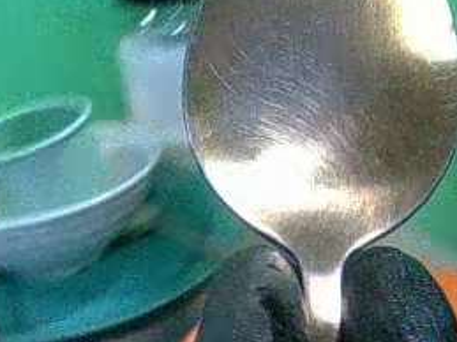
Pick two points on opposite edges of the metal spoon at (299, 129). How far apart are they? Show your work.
True size ≈ 4.4 cm
Opposite edges: (185, 78), (433, 190)
Apparent size = √((433 − 185)² + (190 − 78)²) = 272 px
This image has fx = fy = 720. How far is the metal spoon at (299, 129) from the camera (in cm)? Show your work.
Distance = focal length × true size ÷ apparent size = 720 × 4.4 ÷ 272 = 11.6 cm
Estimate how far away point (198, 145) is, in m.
0.114
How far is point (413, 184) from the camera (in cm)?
11.2
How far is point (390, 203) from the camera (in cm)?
11.2
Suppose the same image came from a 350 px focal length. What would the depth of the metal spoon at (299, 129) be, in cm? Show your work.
Distance = focal length × true size ÷ apparent size = 350 × 4.4 ÷ 272 = 5.7 cm
